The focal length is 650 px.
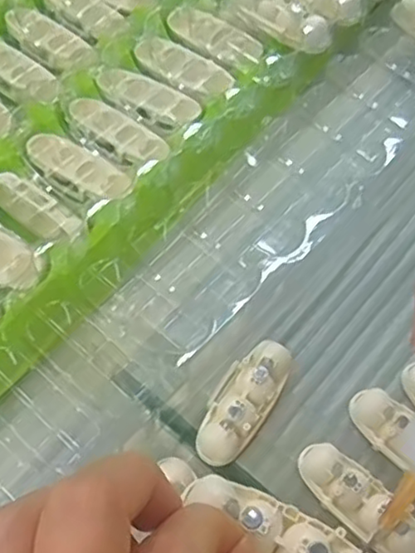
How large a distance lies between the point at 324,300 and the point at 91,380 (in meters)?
0.122

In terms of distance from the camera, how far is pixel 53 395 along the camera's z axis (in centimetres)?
27.8

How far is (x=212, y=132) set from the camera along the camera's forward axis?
0.349m

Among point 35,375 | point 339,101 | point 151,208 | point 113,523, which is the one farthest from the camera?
point 339,101

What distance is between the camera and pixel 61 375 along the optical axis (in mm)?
282

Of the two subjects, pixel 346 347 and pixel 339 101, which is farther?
pixel 339 101

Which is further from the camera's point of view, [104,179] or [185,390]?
[104,179]

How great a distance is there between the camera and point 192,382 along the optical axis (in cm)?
30.1

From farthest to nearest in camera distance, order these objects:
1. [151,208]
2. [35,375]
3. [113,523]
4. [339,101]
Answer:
1. [339,101]
2. [151,208]
3. [35,375]
4. [113,523]

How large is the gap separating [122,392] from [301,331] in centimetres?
9.3

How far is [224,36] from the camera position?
39.4 centimetres

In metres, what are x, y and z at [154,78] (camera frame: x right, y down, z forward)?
(-0.030, -0.112, 0.377)

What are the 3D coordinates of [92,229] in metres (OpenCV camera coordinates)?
(-0.054, -0.022, 0.309)

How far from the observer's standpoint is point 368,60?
0.375 m

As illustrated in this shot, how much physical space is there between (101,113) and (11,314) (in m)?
0.133

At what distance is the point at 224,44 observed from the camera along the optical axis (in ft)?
1.288

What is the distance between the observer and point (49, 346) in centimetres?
28.5

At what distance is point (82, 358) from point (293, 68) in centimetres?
19.7

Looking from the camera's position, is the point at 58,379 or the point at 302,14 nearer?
the point at 58,379

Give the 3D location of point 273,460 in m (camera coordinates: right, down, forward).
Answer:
(0.030, 0.083, 0.290)

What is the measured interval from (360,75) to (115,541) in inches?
12.05

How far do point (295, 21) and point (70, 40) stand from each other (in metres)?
0.130

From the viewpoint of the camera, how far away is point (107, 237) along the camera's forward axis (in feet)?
1.011
